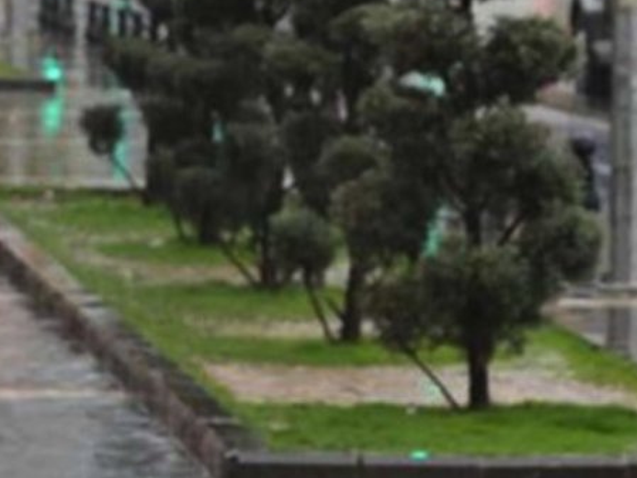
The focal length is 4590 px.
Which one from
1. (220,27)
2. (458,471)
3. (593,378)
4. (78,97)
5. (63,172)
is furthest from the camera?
(78,97)

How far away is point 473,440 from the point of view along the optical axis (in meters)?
16.6

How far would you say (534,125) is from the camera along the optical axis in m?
17.4

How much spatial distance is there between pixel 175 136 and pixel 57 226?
7.61 feet

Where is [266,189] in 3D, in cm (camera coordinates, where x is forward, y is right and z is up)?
(2169, -25, 23)

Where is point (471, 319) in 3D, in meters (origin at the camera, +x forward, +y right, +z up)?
(17.04, 0.57, -0.30)

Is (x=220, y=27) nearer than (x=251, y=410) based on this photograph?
No

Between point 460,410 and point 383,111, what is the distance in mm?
1188

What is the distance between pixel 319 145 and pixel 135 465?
3783mm

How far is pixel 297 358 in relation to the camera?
19.5m

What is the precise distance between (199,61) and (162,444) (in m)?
5.96

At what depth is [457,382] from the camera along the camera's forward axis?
18642mm

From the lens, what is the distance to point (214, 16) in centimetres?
2308

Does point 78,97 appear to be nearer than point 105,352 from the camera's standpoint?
No

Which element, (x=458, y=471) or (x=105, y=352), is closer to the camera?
(x=458, y=471)

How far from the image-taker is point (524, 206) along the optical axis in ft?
56.7

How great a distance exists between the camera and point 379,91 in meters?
17.4

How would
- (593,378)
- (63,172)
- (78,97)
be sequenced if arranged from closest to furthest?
(593,378)
(63,172)
(78,97)

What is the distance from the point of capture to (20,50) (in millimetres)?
47686

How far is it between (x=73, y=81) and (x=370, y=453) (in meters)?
29.4

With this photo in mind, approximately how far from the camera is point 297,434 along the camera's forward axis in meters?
16.6

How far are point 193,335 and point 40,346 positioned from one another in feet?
2.68

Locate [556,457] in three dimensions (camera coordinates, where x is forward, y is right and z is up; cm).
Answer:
(1611, 84, -77)
